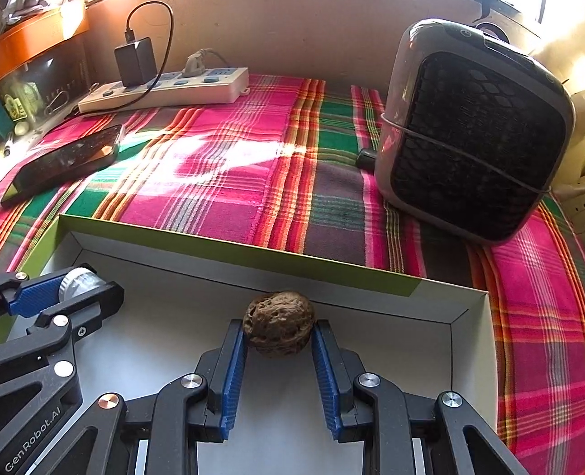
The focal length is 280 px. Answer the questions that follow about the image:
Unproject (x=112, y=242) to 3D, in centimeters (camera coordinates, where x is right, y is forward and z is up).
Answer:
(-10.2, 13.6, -0.1)

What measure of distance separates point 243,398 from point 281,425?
0.067 ft

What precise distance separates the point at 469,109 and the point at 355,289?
0.366ft

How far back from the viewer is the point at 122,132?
24.1cm

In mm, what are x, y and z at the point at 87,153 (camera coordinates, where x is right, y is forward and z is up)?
(-199, 211, 88)

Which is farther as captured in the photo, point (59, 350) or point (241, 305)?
point (241, 305)

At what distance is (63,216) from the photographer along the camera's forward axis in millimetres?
126

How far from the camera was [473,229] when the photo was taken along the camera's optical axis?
0.503ft

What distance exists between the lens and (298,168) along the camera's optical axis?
20.7cm

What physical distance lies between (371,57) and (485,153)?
1.017 ft

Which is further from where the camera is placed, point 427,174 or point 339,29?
point 339,29

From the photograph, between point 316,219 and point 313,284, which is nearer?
point 313,284

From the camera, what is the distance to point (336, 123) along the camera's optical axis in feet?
0.87

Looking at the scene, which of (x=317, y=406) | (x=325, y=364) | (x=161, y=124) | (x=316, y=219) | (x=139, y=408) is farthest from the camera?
(x=161, y=124)

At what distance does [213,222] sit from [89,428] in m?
0.14

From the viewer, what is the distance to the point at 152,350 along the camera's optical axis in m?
0.12

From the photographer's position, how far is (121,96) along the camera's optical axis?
0.28 metres

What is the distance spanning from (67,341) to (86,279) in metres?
0.04

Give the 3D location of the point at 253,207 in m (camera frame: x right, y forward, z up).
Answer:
(-0.025, 0.180, 0.020)

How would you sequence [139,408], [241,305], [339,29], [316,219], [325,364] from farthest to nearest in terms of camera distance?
[339,29]
[316,219]
[241,305]
[325,364]
[139,408]

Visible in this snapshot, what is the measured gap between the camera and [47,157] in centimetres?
21.7

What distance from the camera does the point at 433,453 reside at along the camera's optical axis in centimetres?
5.2

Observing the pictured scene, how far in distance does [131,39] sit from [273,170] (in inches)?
11.90
